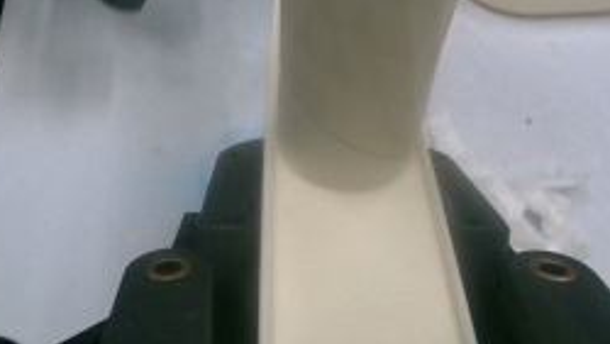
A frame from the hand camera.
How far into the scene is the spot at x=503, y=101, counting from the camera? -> 23.6cm.
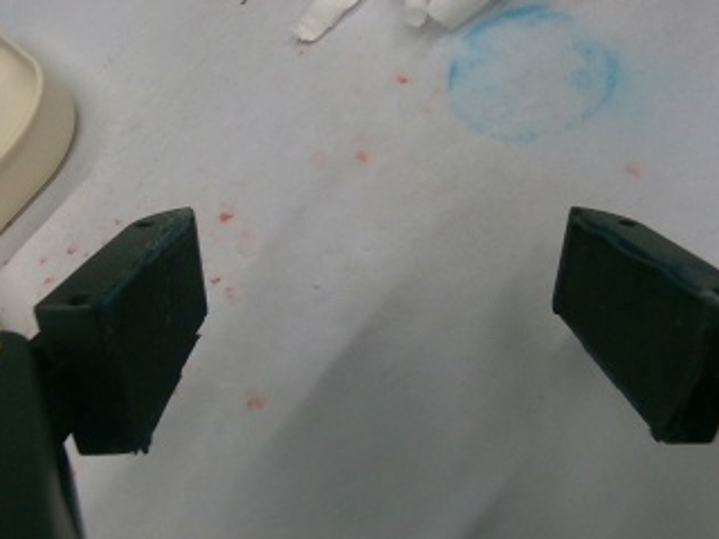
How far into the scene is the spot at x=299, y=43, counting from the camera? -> 17.1cm.
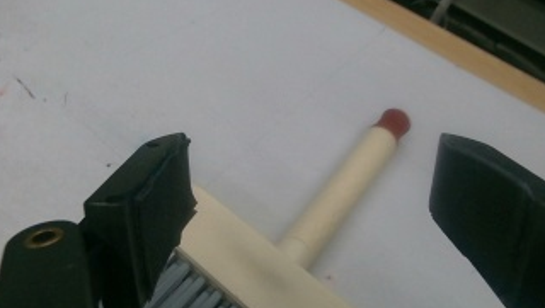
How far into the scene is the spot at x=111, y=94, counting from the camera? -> 24.4cm.
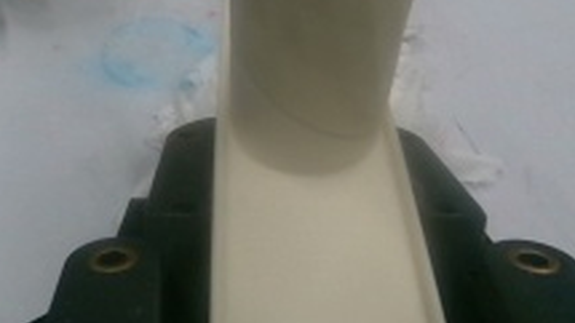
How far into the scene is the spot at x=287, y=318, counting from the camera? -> 7.3cm.
